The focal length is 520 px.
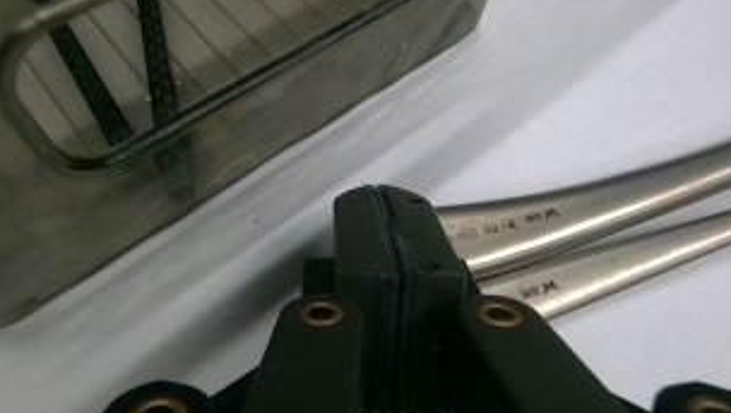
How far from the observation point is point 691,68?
0.155 meters

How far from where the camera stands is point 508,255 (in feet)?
0.394

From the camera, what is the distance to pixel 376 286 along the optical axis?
0.249ft

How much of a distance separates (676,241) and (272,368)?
4.25 inches

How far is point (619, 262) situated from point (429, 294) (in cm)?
6.9

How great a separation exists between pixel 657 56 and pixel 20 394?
7.22 inches

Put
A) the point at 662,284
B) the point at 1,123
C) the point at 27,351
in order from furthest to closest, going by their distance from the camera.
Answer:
the point at 662,284 → the point at 27,351 → the point at 1,123

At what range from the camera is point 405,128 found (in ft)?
0.451

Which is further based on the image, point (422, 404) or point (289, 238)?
point (289, 238)

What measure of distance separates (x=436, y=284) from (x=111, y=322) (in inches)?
2.90

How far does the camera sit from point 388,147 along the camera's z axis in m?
0.135

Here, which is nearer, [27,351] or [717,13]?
[27,351]

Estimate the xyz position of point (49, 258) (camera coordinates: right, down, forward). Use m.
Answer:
(-0.060, 0.010, 0.095)

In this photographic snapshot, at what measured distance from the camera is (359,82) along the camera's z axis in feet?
0.423

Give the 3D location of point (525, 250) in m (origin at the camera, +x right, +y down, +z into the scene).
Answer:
(0.036, 0.010, 0.121)

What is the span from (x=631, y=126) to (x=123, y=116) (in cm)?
13.3

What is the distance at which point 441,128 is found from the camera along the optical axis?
13.9cm

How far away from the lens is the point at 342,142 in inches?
5.27

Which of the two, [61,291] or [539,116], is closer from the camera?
[61,291]

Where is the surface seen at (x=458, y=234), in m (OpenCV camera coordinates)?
(0.021, 0.006, 0.120)

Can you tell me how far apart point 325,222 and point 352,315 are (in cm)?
5.6

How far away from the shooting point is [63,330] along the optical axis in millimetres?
107

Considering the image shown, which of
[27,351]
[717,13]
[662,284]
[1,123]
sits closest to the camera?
[1,123]
